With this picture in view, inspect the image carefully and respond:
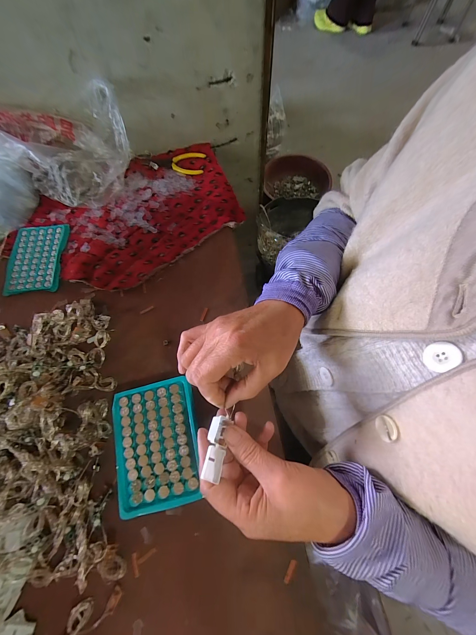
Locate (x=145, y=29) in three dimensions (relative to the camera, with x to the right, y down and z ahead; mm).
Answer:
(-130, -404, 336)

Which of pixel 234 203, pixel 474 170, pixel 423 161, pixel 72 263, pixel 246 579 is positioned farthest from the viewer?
pixel 234 203

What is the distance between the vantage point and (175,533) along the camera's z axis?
279 millimetres

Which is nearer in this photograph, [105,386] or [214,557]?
[214,557]

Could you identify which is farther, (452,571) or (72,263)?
(72,263)

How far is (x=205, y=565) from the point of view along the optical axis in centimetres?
26.6

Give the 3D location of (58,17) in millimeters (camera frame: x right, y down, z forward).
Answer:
(-232, -388, 310)

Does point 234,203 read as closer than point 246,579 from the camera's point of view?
No

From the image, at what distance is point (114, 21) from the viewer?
12.75 inches

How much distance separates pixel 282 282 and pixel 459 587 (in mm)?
296

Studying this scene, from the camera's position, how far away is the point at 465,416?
0.555 ft

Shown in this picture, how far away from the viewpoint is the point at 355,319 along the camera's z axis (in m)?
0.243

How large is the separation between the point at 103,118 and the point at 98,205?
137 mm

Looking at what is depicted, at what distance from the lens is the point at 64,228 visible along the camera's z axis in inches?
16.77

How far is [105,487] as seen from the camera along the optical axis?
0.294 metres

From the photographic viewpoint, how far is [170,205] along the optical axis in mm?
439

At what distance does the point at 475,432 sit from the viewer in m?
0.164

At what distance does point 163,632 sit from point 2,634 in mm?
165

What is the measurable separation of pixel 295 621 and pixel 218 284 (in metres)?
0.405

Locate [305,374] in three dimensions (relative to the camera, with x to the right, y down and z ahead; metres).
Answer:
(0.098, 0.083, 0.350)

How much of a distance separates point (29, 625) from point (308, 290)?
0.463m

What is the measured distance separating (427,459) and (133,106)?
0.619 metres

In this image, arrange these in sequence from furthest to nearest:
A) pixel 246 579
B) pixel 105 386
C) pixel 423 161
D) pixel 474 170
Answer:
pixel 105 386, pixel 246 579, pixel 423 161, pixel 474 170
